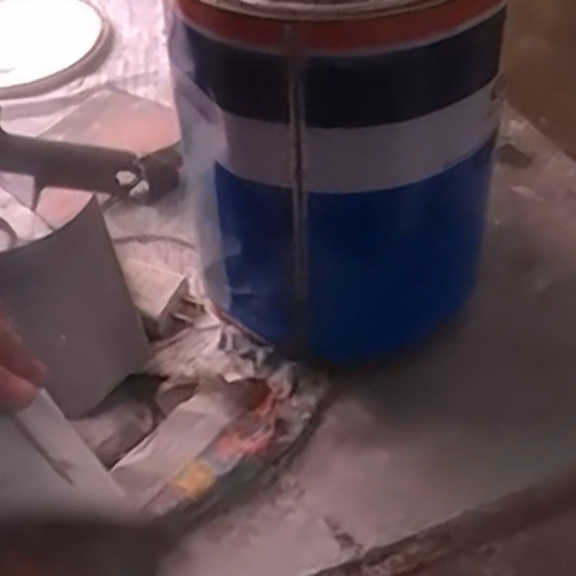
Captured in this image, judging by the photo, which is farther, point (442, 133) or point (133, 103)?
point (133, 103)

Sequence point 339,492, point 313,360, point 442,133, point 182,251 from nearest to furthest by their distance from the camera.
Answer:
1. point 442,133
2. point 339,492
3. point 313,360
4. point 182,251

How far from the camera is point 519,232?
0.569 meters

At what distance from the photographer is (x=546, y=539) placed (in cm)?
118.7

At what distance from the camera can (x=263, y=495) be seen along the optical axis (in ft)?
1.475

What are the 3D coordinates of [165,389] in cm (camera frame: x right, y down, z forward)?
(-6.7, 5.4, 48.2)

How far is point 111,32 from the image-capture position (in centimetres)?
74.4

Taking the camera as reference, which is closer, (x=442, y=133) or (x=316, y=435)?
(x=442, y=133)

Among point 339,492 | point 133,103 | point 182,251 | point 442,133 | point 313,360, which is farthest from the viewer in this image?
point 133,103

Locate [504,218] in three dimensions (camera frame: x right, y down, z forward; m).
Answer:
(0.133, -0.045, 0.578)

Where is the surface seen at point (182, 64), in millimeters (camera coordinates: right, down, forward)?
(-50, -107, 417)

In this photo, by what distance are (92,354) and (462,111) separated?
9.18 inches

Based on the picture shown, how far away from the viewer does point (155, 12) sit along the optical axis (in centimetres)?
77.5

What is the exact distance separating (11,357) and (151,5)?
0.482 m

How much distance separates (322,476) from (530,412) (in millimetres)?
110

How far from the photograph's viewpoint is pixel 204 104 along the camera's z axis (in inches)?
16.34

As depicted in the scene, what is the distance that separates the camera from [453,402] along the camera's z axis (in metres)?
0.485

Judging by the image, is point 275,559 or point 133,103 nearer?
point 275,559

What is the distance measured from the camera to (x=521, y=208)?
1.907ft

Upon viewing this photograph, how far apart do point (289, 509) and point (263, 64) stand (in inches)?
8.43

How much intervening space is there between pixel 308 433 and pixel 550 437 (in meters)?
0.117

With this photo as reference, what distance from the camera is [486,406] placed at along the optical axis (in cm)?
48.1

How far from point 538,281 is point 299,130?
8.33 inches
